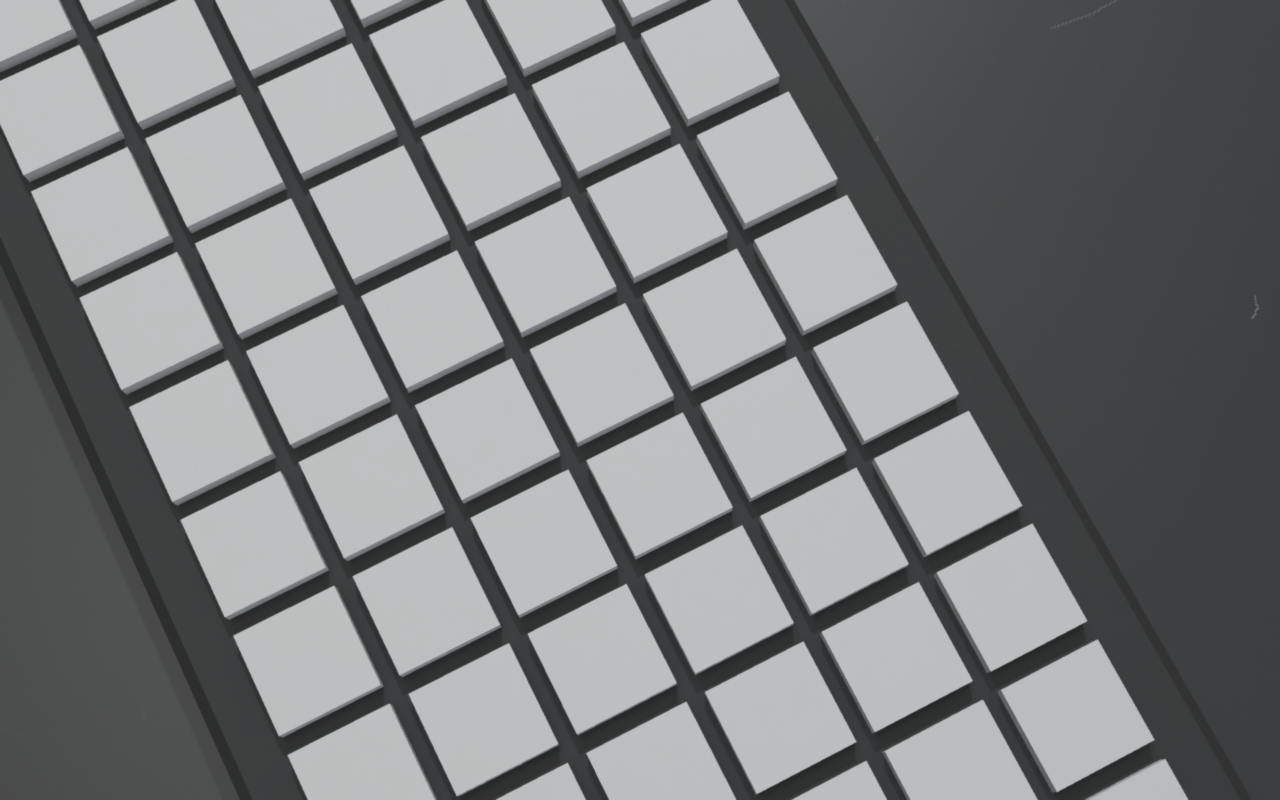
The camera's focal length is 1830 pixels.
What's the distance to point column 352, row 639 from the camera position? In metres, please. Answer in JSON.

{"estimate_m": 0.265}

Guess how far point column 735, row 198 is from the lens. In metres, please. Answer in JSON.

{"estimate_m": 0.280}

So how far away from us is point column 0, row 238 in this picture? In metres, please. Answer in JSON.

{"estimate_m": 0.282}

What's the distance from my viewpoint to point column 544, row 291? In metres, please. Answer in JSON.

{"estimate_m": 0.277}

